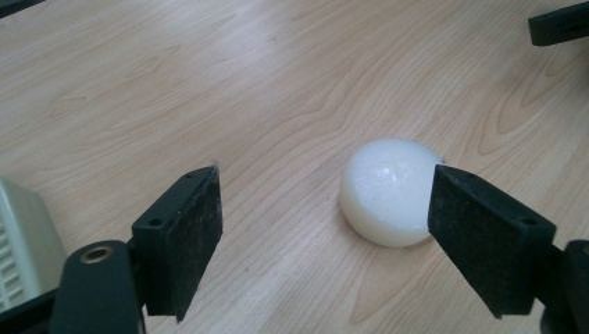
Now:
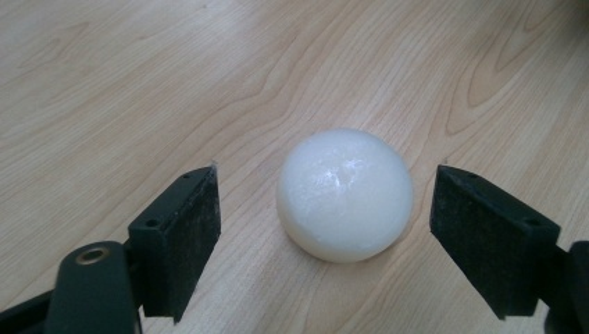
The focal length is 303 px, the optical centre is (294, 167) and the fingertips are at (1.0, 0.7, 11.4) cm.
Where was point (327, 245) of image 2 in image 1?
[382, 228]
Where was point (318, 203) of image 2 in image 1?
[379, 191]
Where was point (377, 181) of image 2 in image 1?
[426, 178]
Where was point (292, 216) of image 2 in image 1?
[357, 200]
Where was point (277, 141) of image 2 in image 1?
[335, 148]
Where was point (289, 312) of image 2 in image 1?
[344, 285]
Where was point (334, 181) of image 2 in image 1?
[391, 176]
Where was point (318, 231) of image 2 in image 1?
[378, 213]
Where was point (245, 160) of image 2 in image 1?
[308, 161]
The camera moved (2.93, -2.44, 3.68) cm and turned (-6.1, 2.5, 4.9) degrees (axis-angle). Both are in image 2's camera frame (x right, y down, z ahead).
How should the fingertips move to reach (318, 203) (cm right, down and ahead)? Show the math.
Same point in image 1: (379, 191)
Lens distortion: small
Corrected for the turn = (379, 191) rotated by (6.1, -2.5, -4.9) degrees = (365, 152)
Disparity in y = 152 - 203 = -51 px
Pixels from centre = 152 - 167 = -15 px
Depth = (focal length * move down - pixels from centre * move ahead) / disparity = (303 * (-2.44) - (-15) * 3.68) / (-51) = (-739.32 - (-55.2)) / (-51) = -684.12 / (-51) = 13.4 cm
Right of the camera = (x - centre x) * depth / focal length = (318 - 294) * 13.4 / 303 = 1.1 cm
Down from the camera = (y - centre y) * depth / focal length = (203 - 167) * 13.4 / 303 = 1.6 cm
From the fingertips = (right, down, depth) - fingertips = (1.1, 1.6, 13.4) - (1.0, 0.7, 11.4) = (0.1, 0.9, 2.0) cm
Would closing now pinch that exact spot? no
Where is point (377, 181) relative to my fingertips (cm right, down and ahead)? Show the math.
Same point in image 1: (426, 178)
Lens distortion: small
Corrected for the turn = (426, 178) rotated by (6.1, -2.5, -4.9) degrees = (410, 135)
Disparity in y = 135 - 181 = -46 px
Pixels from centre = 135 - 167 = -32 px
Depth = (focal length * move down - pixels from centre * move ahead) / disparity = (303 * (-2.44) - (-32) * 3.68) / (-46) = (-739.32 - (-117.76)) / (-46) = -621.56 / (-46) = 13.5 cm
Right of the camera = (x - centre x) * depth / focal length = (377 - 294) * 13.5 / 303 = 3.7 cm
Down from the camera = (y - centre y) * depth / focal length = (181 - 167) * 13.5 / 303 = 0.6 cm
From the fingertips = (right, down, depth) - fingertips = (3.7, 0.6, 13.5) - (1.0, 0.7, 11.4) = (2.7, -0.1, 2.1) cm
Would closing now pinch that exact spot? no
